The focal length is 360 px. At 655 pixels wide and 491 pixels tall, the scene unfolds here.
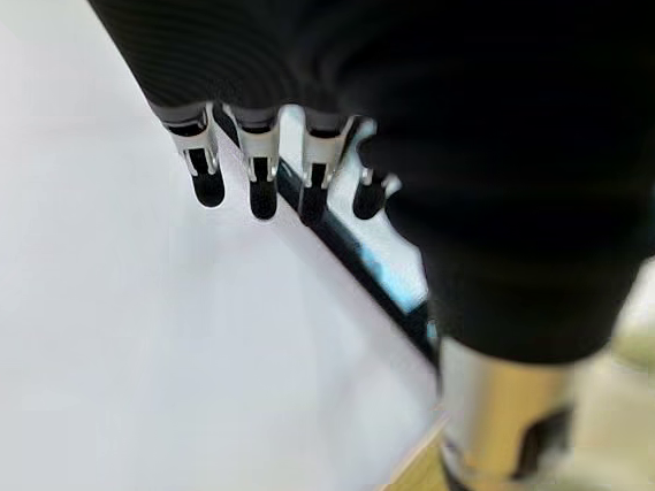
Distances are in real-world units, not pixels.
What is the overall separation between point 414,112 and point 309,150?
83 mm

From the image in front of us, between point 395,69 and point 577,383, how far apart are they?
0.066 metres

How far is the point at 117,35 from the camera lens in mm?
69

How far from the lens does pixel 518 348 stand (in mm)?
63

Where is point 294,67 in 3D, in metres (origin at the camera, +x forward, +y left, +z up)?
(0.069, 0.006, 0.033)

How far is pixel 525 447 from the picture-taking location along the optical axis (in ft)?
0.248

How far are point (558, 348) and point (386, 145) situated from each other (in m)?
0.046

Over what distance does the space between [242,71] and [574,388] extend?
9.0 centimetres

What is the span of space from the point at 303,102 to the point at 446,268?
0.155ft

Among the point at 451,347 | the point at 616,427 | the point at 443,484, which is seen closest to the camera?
the point at 451,347

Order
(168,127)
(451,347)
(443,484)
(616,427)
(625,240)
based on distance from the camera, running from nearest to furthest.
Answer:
(625,240), (451,347), (168,127), (616,427), (443,484)

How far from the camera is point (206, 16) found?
0.207 ft

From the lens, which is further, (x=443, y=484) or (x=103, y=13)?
(x=443, y=484)

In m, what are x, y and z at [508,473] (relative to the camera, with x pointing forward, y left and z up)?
(0.081, -0.042, -0.053)

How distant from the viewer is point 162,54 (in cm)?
7.2

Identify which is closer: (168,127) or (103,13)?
(103,13)

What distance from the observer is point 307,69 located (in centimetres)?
6.8

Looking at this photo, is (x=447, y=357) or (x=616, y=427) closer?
(x=447, y=357)

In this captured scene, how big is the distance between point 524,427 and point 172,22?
0.102m

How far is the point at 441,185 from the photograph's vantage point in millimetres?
57

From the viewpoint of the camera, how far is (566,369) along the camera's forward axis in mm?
64

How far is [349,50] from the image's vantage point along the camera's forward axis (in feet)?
0.190

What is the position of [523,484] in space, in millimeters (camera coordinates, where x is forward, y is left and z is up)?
(83, -47, -57)
